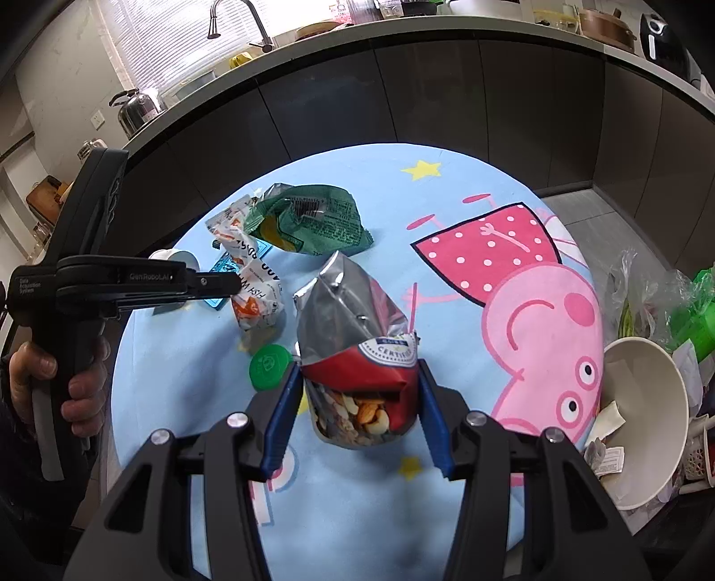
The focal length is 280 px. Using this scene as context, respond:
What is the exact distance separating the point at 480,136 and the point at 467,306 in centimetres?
89.2

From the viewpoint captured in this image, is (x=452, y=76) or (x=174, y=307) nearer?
(x=174, y=307)

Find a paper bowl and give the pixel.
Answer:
(643, 421)

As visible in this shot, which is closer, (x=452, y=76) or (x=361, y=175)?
(x=361, y=175)

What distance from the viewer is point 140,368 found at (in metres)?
0.241

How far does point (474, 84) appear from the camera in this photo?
2.031 ft

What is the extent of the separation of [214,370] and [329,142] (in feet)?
2.500

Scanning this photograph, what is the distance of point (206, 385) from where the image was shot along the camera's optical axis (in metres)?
0.206

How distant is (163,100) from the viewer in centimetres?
75.3

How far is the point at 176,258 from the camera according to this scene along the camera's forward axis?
0.270m

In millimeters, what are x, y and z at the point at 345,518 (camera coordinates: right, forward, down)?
(-7, 122, 128)

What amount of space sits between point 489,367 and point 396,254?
0.408ft

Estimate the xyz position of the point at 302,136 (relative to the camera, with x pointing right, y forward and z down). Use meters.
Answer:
(-0.169, 0.717, -0.488)

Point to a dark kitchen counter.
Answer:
(401, 89)

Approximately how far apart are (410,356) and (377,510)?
100mm

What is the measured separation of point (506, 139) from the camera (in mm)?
782

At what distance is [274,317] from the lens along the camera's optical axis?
220 millimetres

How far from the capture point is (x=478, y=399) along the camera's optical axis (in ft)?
0.474

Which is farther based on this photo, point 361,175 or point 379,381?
point 361,175

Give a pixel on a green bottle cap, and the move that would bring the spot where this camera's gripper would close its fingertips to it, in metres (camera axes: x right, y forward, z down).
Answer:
(269,365), offset (-0.067, 0.063, 0.014)
